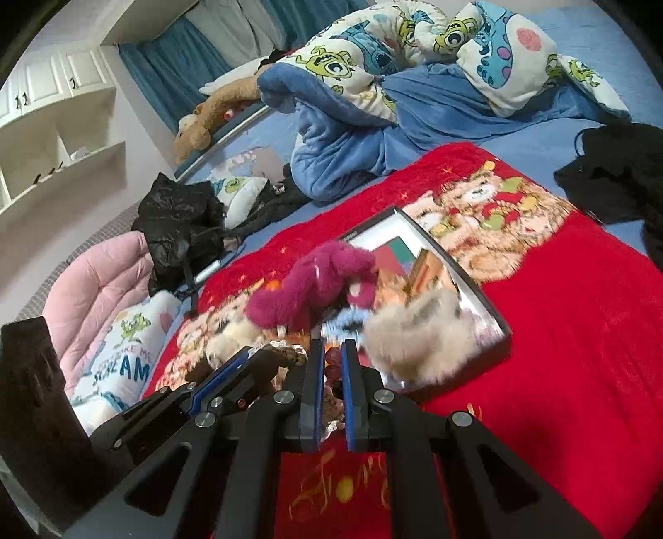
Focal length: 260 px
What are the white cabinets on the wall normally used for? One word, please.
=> Storage
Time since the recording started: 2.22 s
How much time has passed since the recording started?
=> 2.22 seconds
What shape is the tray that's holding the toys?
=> Rectangular
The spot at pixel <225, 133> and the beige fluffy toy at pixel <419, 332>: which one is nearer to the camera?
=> beige fluffy toy at pixel <419, 332>
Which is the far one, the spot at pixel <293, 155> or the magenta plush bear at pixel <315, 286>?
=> spot at pixel <293, 155>
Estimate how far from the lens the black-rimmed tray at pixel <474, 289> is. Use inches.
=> 8.1
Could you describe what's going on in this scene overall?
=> A robot gripper with dark jaws reaches over a bed covered by a red blanket with a teddy bear print. A tray of plush toys and other small items sits on the blanket. Around it are a rumpled blue and patterned quilt, pillows, dark clothing and a brown stuffed animal, with curtains and white cabinets behind.
